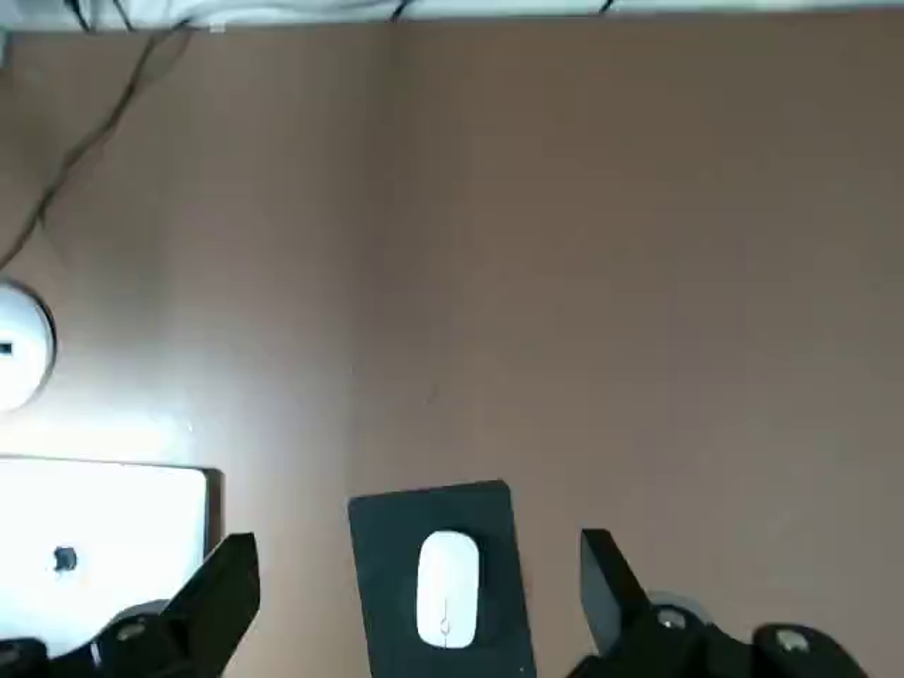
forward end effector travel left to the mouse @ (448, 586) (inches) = 13.3
